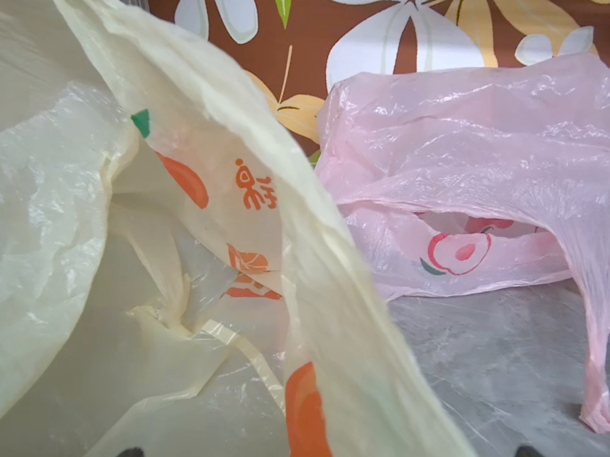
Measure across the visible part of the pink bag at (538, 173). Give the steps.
Real span ≈ 23.4 cm
Endpoints: (462, 294), (606, 68)
Span in the image = √((606 − 462)² + (294 − 68)²) = 268 px
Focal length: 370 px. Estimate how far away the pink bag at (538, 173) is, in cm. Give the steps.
Depth = focal length × real span / span in the image = 370 × 23.4 / 268 = 32.3 cm
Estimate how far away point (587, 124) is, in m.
0.337
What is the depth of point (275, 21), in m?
0.420
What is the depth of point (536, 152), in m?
0.332
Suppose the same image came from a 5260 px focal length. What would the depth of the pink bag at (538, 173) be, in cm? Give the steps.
Depth = focal length × real span / span in the image = 5260 × 23.4 / 268 = 459.3 cm
